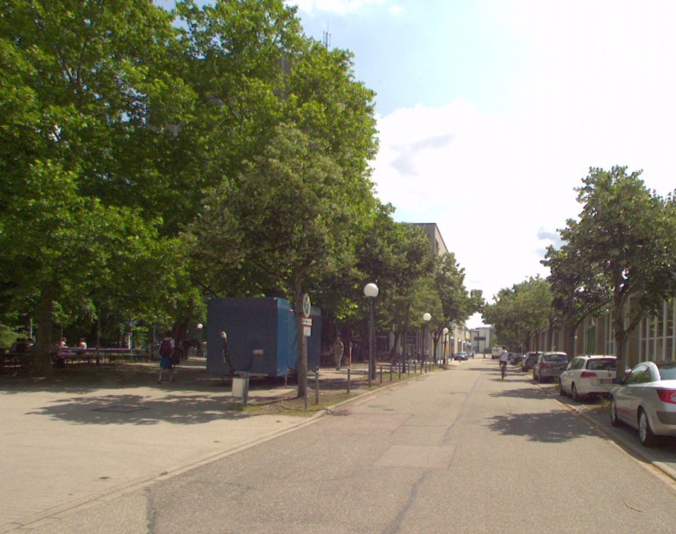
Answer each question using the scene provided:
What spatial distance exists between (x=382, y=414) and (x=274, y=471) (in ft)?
22.3

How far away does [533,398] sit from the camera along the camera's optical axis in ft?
57.6

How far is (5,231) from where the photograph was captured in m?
16.4

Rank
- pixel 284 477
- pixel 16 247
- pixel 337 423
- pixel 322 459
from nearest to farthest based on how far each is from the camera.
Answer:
pixel 284 477 → pixel 322 459 → pixel 337 423 → pixel 16 247

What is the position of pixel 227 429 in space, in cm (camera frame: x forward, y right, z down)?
(1067, -210, 316)

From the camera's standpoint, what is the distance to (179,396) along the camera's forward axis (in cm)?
1571

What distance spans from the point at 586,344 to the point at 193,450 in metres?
34.2

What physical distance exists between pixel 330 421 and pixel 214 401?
14.0ft

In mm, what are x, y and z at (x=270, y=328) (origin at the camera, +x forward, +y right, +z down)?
(18340, -2124, 2086)

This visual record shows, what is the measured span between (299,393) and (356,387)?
13.1ft

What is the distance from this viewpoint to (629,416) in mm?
8737

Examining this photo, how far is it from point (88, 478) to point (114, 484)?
54cm

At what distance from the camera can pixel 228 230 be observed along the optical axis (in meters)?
14.3

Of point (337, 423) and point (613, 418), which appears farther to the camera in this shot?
point (337, 423)

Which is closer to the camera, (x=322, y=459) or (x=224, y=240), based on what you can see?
(x=322, y=459)

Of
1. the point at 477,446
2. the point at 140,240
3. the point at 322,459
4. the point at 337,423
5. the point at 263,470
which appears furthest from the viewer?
the point at 140,240

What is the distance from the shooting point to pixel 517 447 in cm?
829

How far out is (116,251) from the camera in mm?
18394

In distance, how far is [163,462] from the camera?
7633 millimetres

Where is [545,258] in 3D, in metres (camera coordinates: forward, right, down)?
(21.26, 8.55, -0.36)

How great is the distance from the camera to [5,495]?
6.04m

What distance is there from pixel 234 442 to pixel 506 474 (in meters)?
4.89

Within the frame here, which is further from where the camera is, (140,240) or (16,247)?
(140,240)
